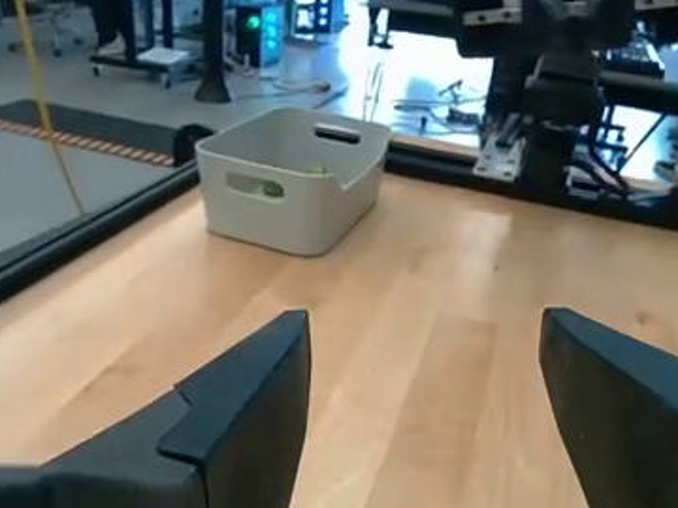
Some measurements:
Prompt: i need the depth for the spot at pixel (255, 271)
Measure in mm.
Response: ~530 mm

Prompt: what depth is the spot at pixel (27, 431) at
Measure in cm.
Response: ~35.1 cm

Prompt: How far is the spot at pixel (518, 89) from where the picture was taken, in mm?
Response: ~685 mm

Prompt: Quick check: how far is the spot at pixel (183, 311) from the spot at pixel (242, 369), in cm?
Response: ~40.3 cm

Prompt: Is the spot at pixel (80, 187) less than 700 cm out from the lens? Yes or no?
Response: Yes

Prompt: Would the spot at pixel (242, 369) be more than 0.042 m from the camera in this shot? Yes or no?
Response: Yes

